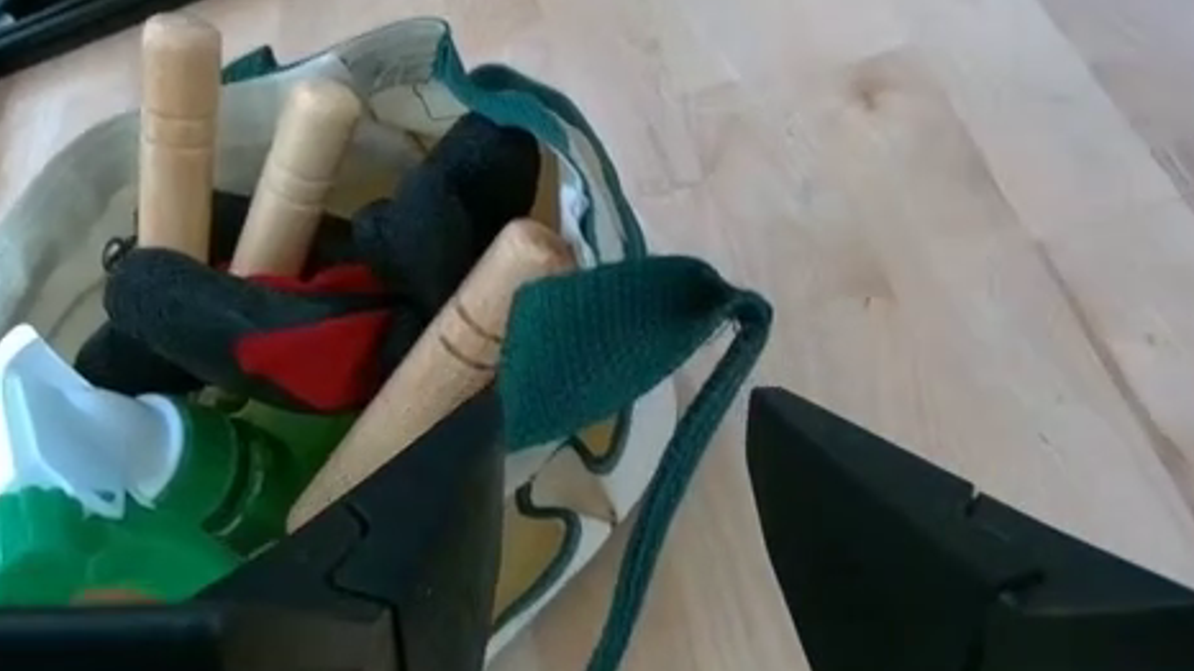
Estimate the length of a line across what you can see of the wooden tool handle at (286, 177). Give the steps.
True span: about 1.5 cm
Opposite edges: (263, 169), (328, 193)
Apparent span = sqrt((328 - 263)^2 + (193 - 169)^2) = 69 px
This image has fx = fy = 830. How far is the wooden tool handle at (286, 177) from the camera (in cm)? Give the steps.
Distance from the camera = focal length * true span / apparent span = 830 * 1.5 / 69 = 18.0 cm
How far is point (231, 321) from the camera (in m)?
0.16
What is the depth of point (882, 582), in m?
0.07
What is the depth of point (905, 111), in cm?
30.6
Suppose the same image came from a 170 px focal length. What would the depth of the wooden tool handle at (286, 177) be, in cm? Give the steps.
Distance from the camera = focal length * true span / apparent span = 170 * 1.5 / 69 = 3.7 cm
